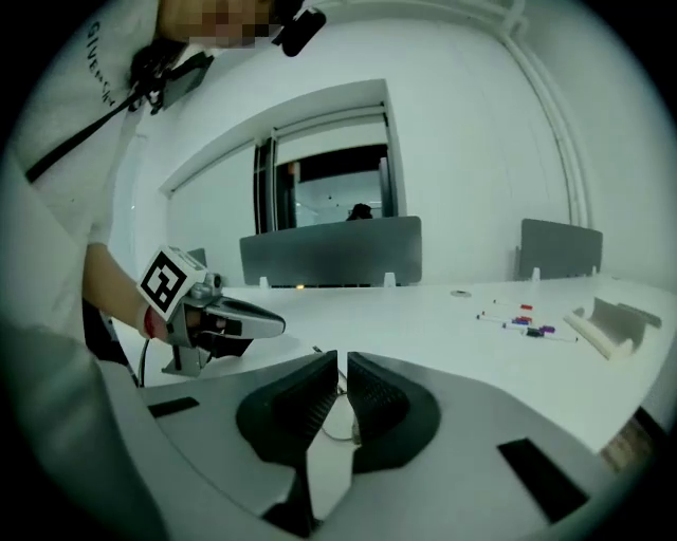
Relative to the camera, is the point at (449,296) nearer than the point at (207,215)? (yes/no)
Yes.

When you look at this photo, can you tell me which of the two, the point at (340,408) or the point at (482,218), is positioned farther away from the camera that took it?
The point at (482,218).

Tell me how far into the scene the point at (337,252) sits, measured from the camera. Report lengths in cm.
61.0 centimetres.

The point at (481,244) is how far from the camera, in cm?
56.9 centimetres.

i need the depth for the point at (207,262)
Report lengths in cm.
109.5 centimetres.

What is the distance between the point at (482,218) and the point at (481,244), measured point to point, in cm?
11.8 centimetres.

